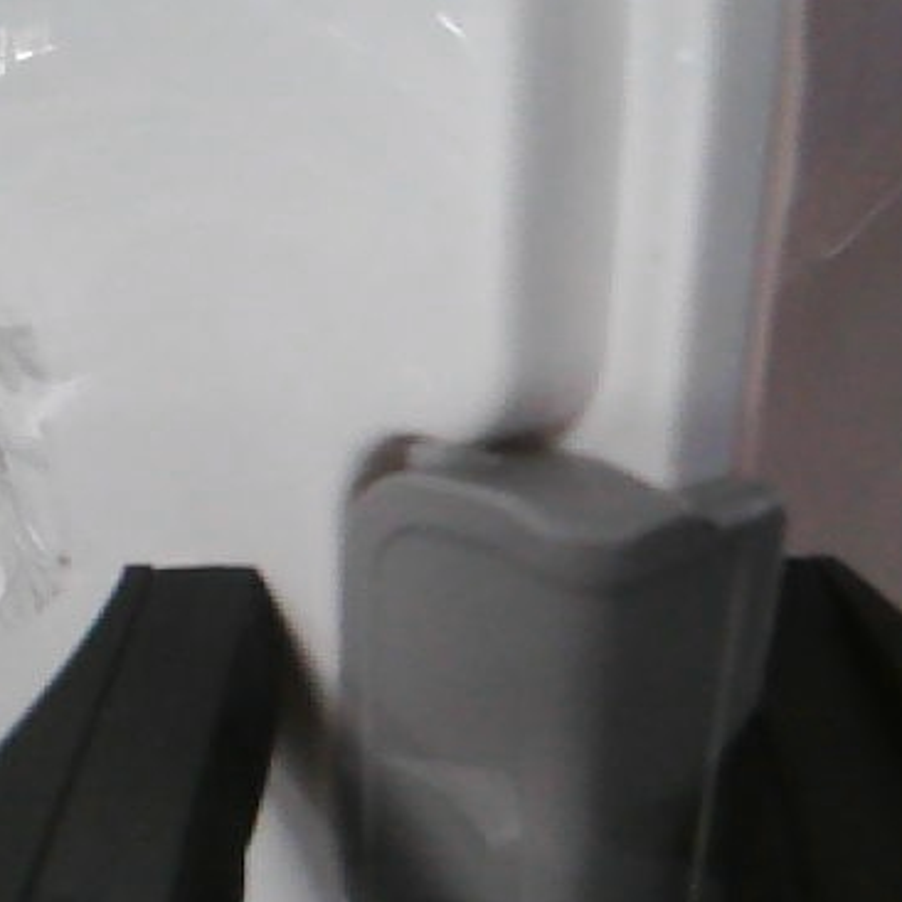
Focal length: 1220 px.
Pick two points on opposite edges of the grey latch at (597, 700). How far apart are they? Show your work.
Physical size ≈ 3.3 cm
Opposite edges: (343, 692), (749, 706)
Size in the image = √((749 - 343)² + (706 - 692)²) = 406 px
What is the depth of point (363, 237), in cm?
10.0
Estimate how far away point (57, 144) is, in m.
0.126
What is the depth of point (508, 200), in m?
0.090
